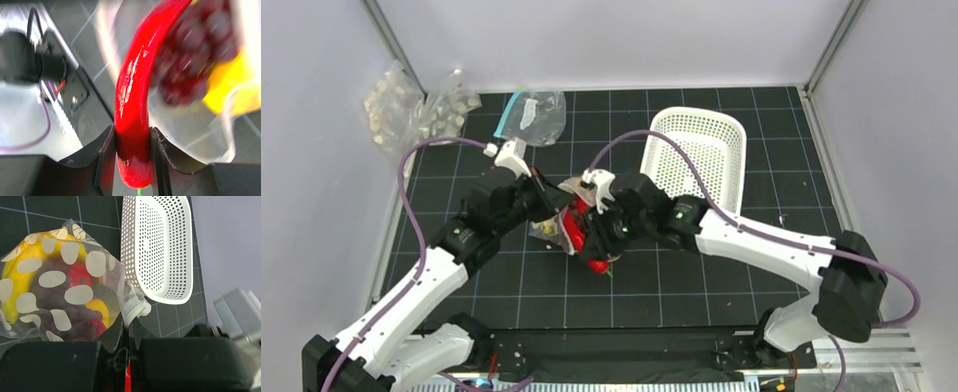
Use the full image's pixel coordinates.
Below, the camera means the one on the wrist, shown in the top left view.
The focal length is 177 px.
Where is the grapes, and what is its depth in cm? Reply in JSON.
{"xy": [194, 45], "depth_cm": 12.7}
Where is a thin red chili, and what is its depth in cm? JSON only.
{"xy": [134, 98], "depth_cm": 11.8}
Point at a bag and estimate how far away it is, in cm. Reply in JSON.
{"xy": [194, 130], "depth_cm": 27.4}
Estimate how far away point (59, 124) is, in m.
0.428
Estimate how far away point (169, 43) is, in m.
0.134
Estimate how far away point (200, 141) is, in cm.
27.1
